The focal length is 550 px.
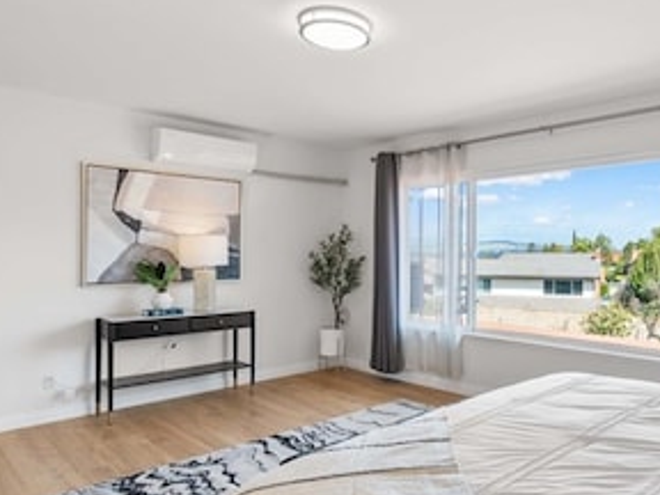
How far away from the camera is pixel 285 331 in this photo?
19.1 feet

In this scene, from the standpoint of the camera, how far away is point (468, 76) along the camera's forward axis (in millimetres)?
3458

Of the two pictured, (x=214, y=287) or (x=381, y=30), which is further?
(x=214, y=287)

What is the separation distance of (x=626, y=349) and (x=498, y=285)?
134 cm

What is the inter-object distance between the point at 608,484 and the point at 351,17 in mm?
2287

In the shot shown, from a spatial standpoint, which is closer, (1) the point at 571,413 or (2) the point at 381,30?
(1) the point at 571,413

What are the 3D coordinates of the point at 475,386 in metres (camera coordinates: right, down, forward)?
(1.34, 1.24, 4.72)

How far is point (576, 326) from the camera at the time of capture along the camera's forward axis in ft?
13.5

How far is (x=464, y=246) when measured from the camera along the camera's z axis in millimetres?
4873

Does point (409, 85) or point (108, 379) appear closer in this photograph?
point (409, 85)

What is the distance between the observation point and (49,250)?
15.4 ft

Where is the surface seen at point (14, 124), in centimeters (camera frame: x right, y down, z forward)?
(-210, -86, 454)

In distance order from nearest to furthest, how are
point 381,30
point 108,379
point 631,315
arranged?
point 381,30 < point 631,315 < point 108,379

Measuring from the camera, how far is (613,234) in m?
3.85

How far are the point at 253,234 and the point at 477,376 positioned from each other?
2534 mm

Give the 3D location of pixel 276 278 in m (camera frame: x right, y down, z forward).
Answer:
(-0.44, 0.31, 5.75)

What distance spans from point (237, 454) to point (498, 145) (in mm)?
3097

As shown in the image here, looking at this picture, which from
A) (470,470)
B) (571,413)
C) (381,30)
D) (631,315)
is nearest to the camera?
(470,470)

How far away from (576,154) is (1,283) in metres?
4.28

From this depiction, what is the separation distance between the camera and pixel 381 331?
5370 millimetres

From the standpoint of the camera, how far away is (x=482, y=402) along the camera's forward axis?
206cm

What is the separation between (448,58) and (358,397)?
2.95 metres

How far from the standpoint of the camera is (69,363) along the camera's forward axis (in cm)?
475
